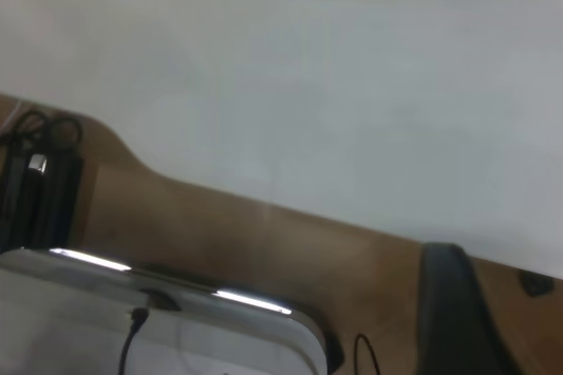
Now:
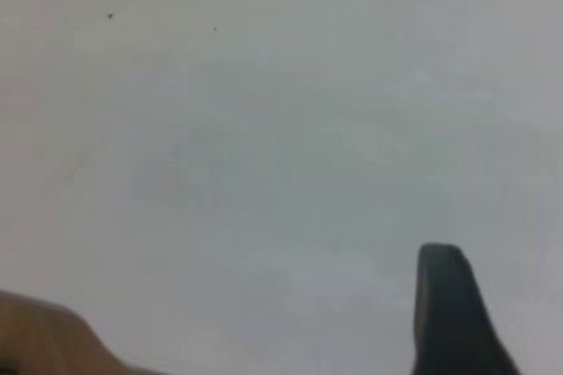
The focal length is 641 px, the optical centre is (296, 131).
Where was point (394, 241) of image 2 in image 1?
[450, 45]
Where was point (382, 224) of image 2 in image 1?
[438, 25]
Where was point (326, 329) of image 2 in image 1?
[369, 143]
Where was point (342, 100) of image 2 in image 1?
out of view
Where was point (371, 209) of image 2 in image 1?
[425, 7]
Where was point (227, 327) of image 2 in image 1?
[262, 141]
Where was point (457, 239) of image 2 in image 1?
[526, 41]
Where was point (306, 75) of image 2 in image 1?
out of view
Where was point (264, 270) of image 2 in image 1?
[301, 80]
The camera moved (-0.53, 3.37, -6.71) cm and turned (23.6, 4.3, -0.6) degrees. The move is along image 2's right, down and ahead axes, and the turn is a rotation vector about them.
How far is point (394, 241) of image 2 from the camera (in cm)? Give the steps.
Match in image 1: (450, 45)
Lens distortion: small
Without the rotation = (450, 45) rotated by (-23.6, -4.3, 0.6) degrees = (403, 315)
Shift in y = 315 - 241 = 74 px
Pixels from centre = 315 - 131 = 184 px
Depth = (focal length × move down - pixels from centre × move ahead) / shift = (641 × 3.37 - 184 × (-6.71)) / 74 = (2160.17 - (-1234.64)) / 74 = 3394.81 / 74 = 45.9 cm
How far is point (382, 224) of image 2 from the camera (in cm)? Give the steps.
Match in image 1: (438, 25)
Lens distortion: small
Without the rotation = (438, 25) rotated by (-23.6, -4.3, 0.6) degrees = (389, 294)
Shift in y = 294 - 224 = 70 px
Pixels from centre = 294 - 131 = 163 px
Depth = (focal length × move down - pixels from centre × move ahead) / shift = (641 × 3.37 - 163 × (-6.71)) / 70 = (2160.17 - (-1093.73)) / 70 = 3253.9 / 70 = 46.5 cm
